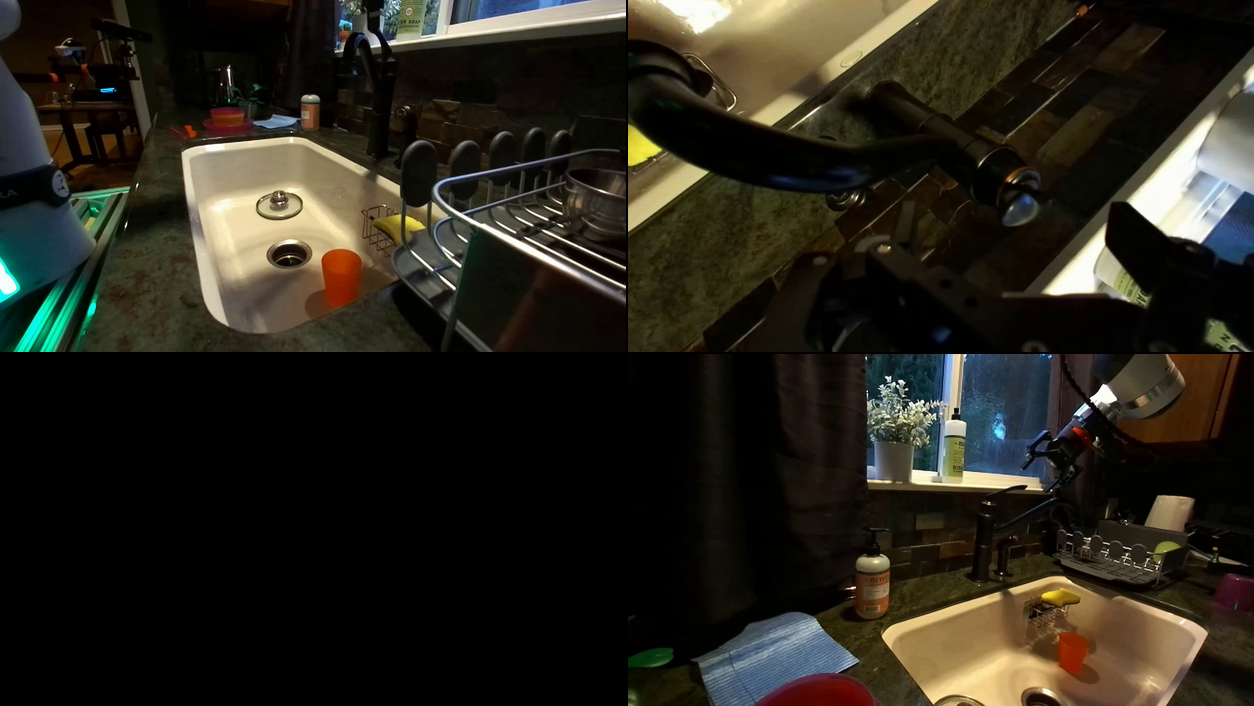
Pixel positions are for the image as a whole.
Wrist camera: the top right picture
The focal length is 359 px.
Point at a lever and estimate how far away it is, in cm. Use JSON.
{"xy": [1019, 210], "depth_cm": 27.6}
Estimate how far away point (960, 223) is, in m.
0.400
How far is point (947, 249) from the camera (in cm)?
38.5
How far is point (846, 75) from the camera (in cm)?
41.2
